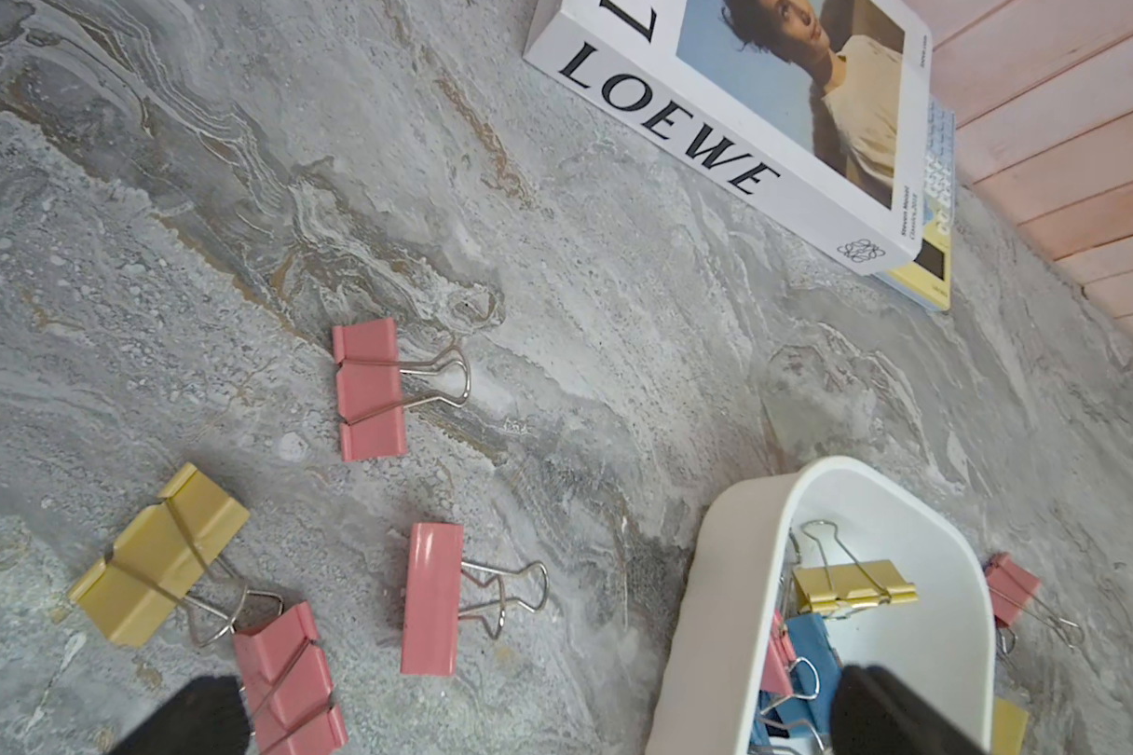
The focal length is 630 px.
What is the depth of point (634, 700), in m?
0.289
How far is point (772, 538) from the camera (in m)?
0.262
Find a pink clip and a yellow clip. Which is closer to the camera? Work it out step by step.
Pink clip: pixel (283, 664), depth ≈ 21.3 cm
Yellow clip: pixel (128, 610), depth ≈ 19.3 cm
Compare the depths: 19.3 < 21.3
Closer to the camera: yellow clip
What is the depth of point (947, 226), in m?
0.451
